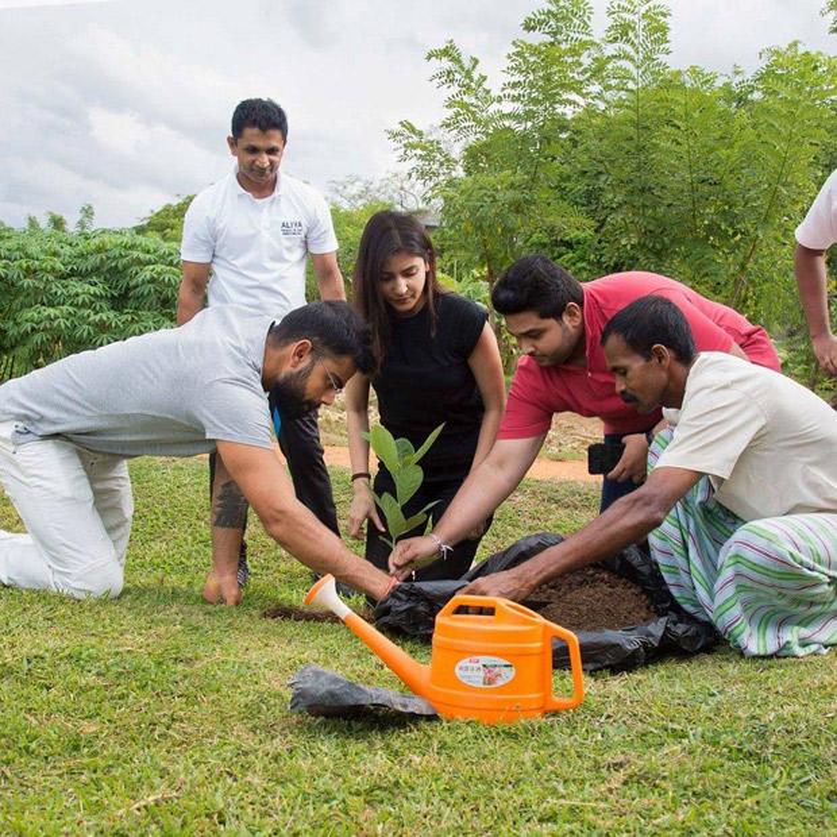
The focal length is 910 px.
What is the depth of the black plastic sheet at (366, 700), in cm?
205.5
